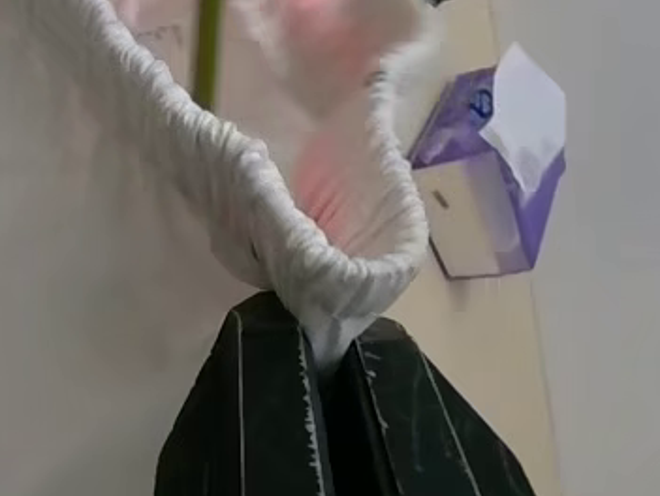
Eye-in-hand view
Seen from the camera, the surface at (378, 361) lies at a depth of 0.073 metres.
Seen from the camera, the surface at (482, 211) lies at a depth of 0.470 metres.
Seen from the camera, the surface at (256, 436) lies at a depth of 0.062 metres.
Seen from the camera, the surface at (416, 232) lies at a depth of 0.085 metres.
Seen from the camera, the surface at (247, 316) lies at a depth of 0.075 metres.
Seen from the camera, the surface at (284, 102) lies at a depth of 0.134 metres.
